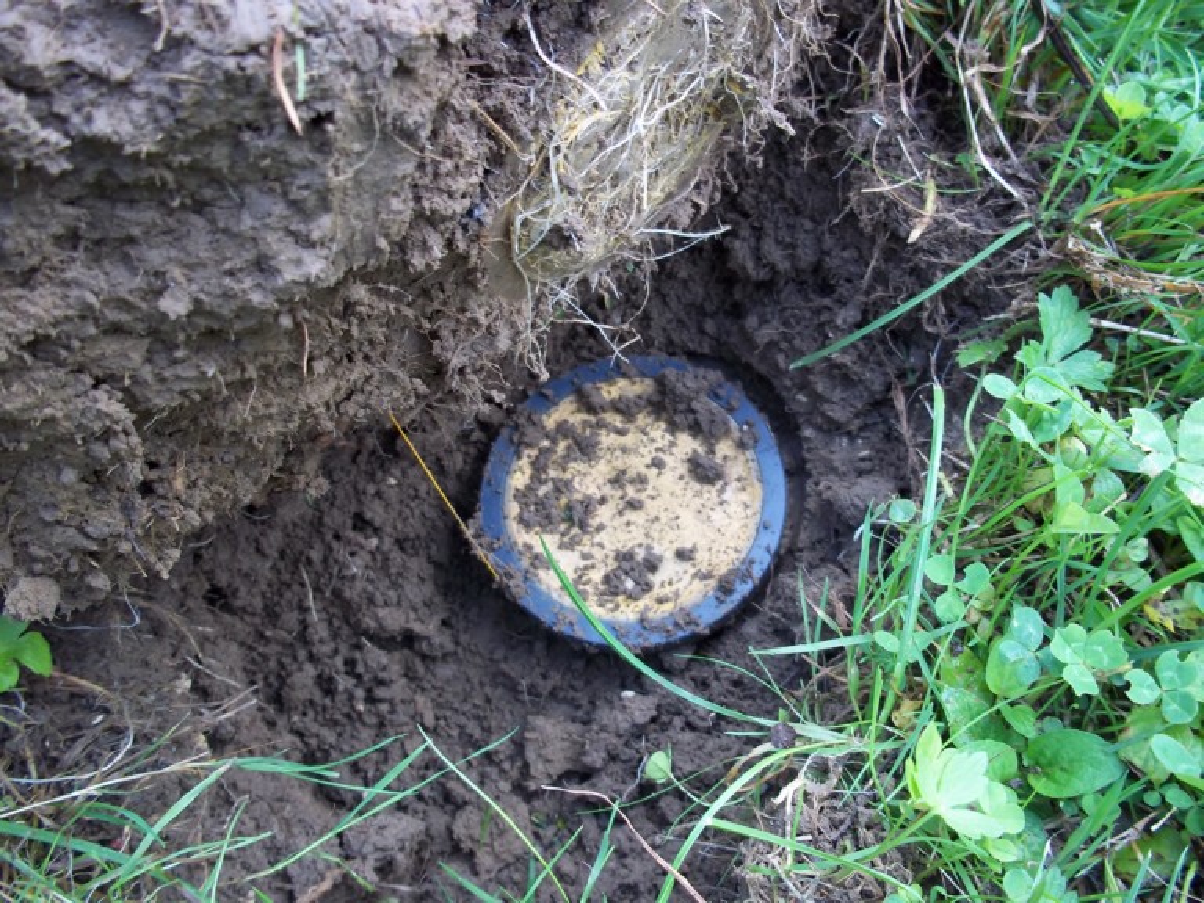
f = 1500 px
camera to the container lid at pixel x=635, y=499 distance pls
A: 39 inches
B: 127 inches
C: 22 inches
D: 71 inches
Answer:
C: 22 inches
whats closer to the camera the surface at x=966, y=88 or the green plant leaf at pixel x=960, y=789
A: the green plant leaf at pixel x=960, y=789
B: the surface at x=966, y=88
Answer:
A: the green plant leaf at pixel x=960, y=789
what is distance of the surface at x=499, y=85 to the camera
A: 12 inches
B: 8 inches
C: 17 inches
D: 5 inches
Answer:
C: 17 inches
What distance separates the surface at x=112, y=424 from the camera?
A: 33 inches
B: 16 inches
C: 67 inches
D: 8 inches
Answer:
B: 16 inches
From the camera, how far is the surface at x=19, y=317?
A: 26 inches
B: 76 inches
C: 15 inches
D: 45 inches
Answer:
C: 15 inches
